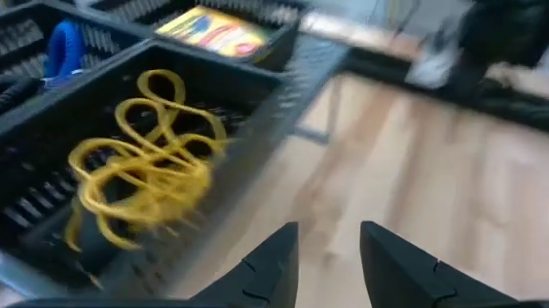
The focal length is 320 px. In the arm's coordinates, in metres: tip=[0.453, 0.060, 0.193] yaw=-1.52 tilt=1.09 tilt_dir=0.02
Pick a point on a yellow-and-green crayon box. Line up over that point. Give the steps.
Yellow-and-green crayon box: pixel (215, 31)
Where the gripper would land: below the image
Error right in the image ≈ -0.085 m
Error up in the image ≈ 0.217 m
Image right, in the arm's axes = (cos(yaw), sin(yaw)) = (cos(-1.52), sin(-1.52)) = (0.051, -0.999)
Image up, in the arm's axes = (-sin(yaw), cos(yaw)) = (0.999, 0.051)
Move = error right · image right + error up · image up = -0.085 · (0.051, -0.999) + 0.217 · (0.999, 0.051) = (0.212, 0.096) m
Target = tip + move = (0.453, 0.060) + (0.212, 0.096) = (0.665, 0.156) m
Length of the move = √(0.212² + 0.096²) = 0.233 m
Lined up before moving (within 0.02 m)? 0.233 ≥ 0.02, so no
